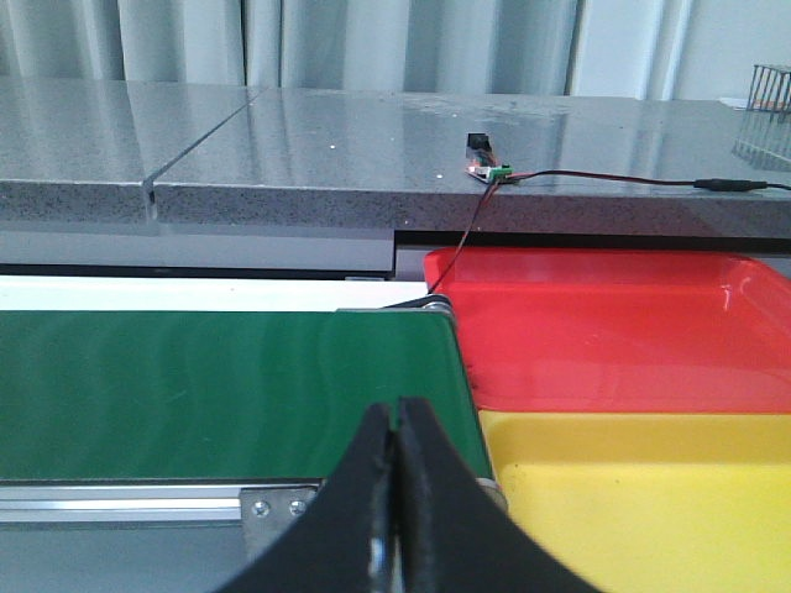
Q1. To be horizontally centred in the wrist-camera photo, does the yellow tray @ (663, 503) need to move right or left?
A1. left

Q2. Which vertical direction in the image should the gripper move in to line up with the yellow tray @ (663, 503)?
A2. down

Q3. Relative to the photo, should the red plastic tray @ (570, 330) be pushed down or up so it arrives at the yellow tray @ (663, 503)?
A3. down

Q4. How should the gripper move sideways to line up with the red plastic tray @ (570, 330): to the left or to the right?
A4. right

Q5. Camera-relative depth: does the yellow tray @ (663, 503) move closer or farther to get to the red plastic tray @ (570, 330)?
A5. farther

